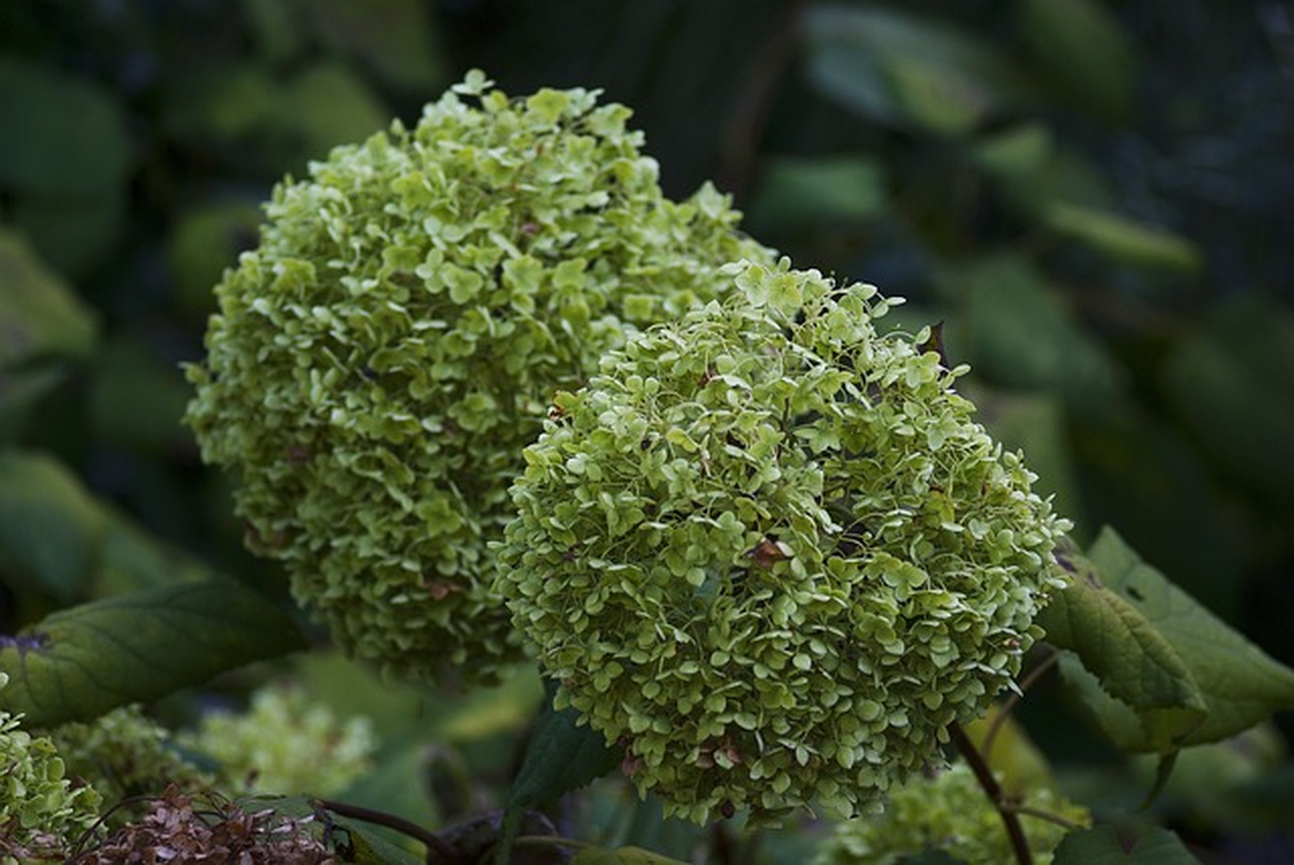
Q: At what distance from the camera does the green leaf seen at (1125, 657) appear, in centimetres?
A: 78.8
